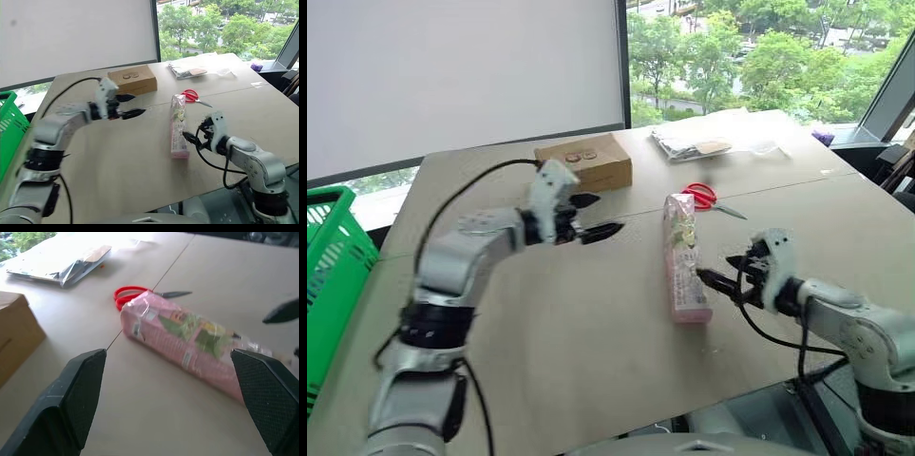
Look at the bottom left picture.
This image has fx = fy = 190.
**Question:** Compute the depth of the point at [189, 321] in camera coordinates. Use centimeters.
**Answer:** Estimated at 24.4 cm.

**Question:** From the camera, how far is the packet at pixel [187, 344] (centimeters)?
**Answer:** 23.3 cm or so.

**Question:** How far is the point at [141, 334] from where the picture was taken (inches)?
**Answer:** About 10.7 in from the camera.

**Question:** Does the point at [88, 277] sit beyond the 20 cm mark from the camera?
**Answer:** Yes

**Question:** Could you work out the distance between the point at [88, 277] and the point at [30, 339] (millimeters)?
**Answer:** About 219 mm.

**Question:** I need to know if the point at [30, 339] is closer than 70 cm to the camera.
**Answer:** Yes

